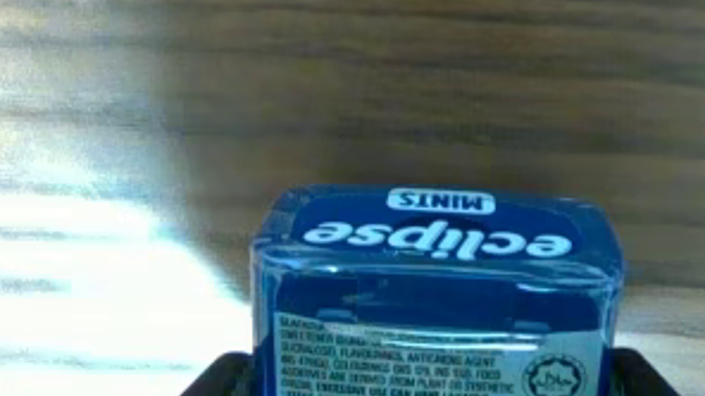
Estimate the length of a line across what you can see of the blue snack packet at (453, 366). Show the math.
Physical span: about 3.7 cm
Endpoints: (256, 366), (606, 366)
Span in the image = 606 - 256 = 350 px
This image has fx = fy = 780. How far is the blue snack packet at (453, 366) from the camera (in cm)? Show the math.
Depth = focal length * physical span / span in the image = 780 * 3.7 / 350 = 8.2 cm
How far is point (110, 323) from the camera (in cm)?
11.2
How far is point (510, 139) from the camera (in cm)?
10.2
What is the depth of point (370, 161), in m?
0.10
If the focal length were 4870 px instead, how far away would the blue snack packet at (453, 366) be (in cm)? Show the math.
Depth = focal length * physical span / span in the image = 4870 * 3.7 / 350 = 51.5 cm
